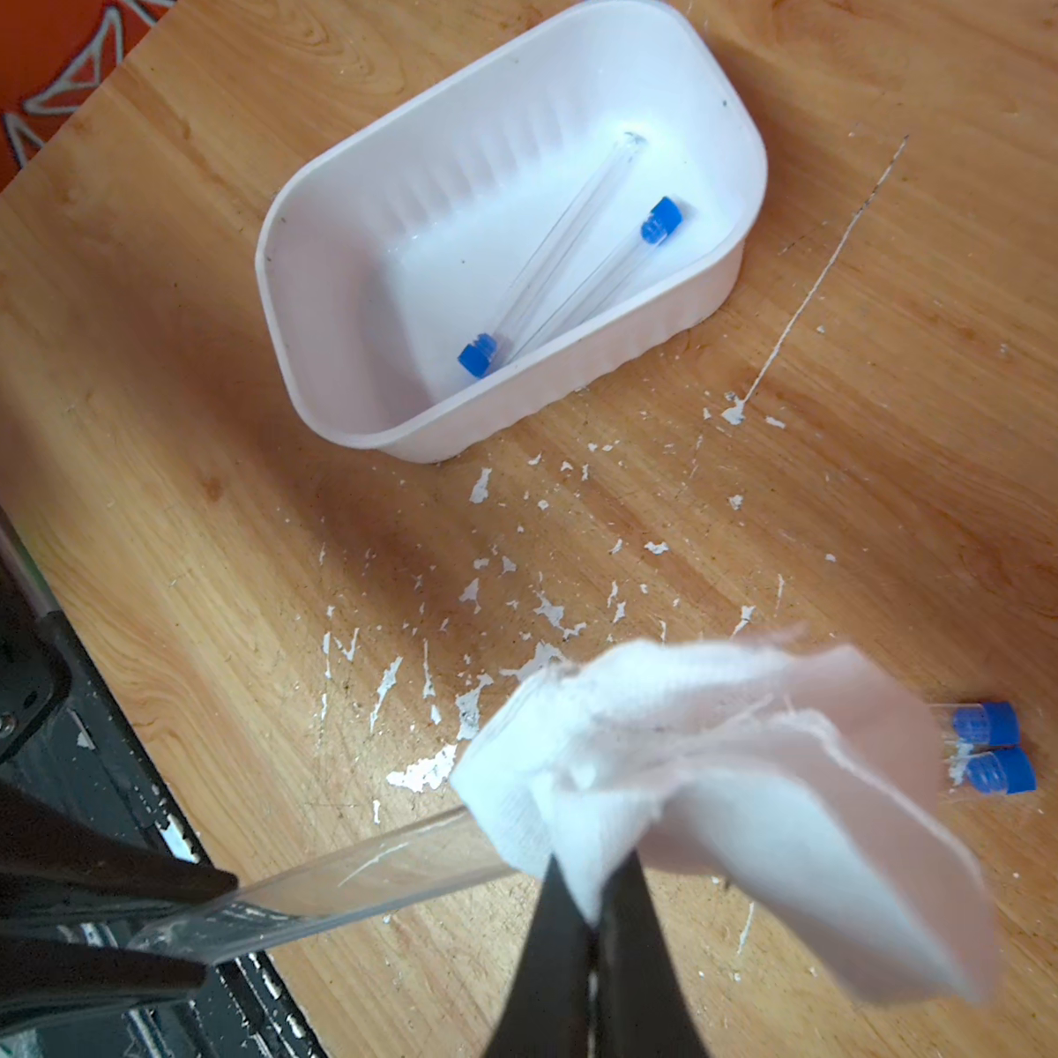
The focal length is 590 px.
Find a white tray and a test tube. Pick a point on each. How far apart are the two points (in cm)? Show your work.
White tray: at (404, 229), depth: about 36.4 cm
Test tube: at (492, 346), depth: about 33.4 cm
Difference across the image: about 9.6 cm
Depth difference = 36.4 - 33.4 = 3.0 cm
Distance = sqrt(difference across the image^2 + depth difference^2) = sqrt(9.6^2 + 3.0^2) = 10.1 cm
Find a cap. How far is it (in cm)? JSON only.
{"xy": [662, 222], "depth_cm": 32.6}
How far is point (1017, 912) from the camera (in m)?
0.236
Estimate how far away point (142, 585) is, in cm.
36.0
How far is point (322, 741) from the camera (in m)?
0.313
